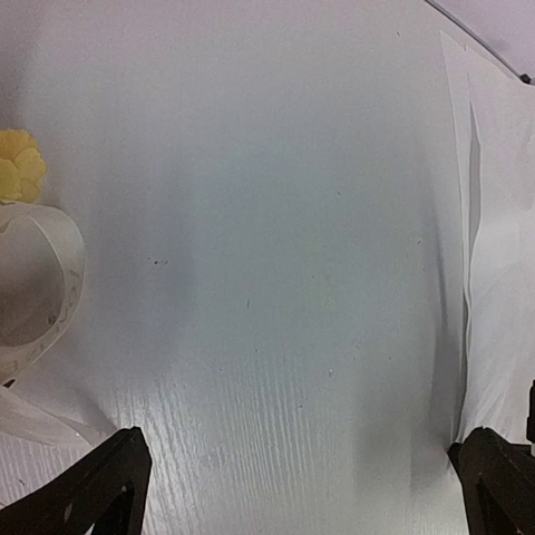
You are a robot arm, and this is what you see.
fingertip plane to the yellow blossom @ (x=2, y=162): 46 millimetres
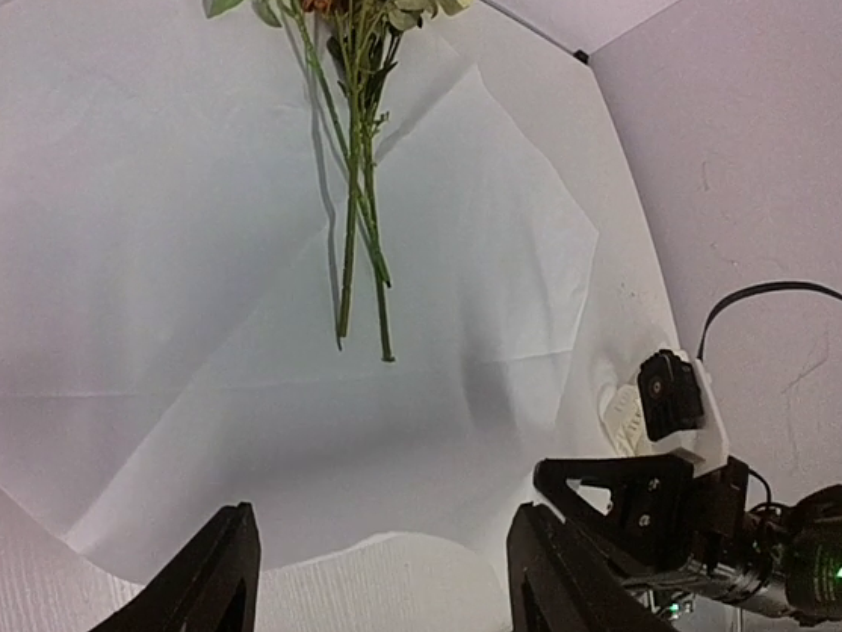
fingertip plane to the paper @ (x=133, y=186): 202 millimetres
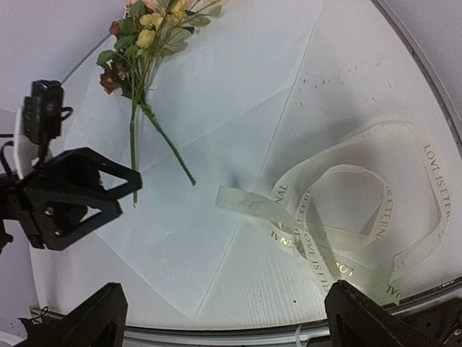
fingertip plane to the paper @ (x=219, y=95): 313 millimetres
